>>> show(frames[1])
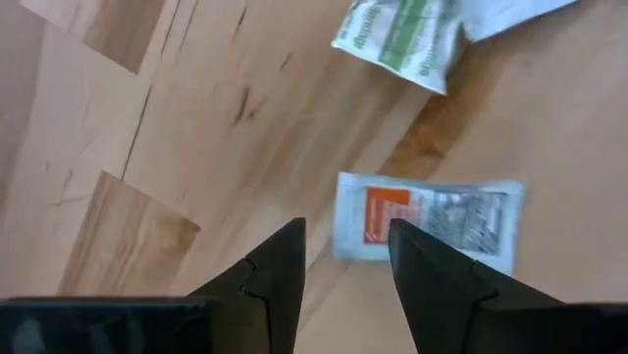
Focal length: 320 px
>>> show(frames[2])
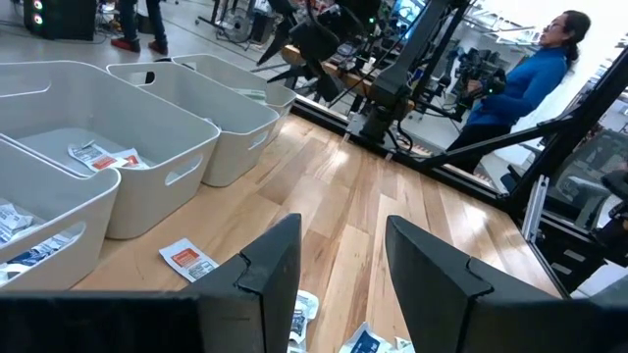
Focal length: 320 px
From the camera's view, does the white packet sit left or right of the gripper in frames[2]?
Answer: left
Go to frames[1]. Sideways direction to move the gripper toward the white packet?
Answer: right
